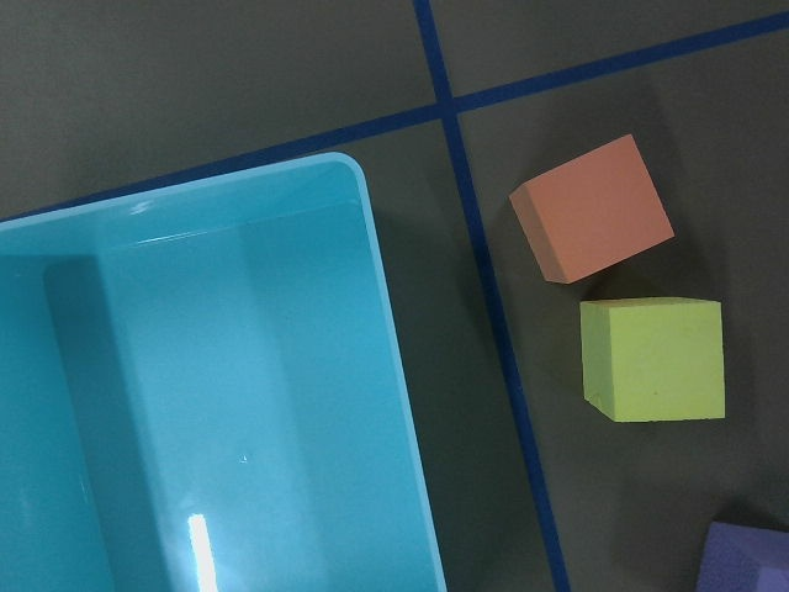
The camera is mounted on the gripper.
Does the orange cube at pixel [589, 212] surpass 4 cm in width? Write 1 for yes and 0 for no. 1
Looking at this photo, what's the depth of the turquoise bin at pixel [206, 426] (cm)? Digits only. 37.9
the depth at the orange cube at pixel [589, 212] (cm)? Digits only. 30.9
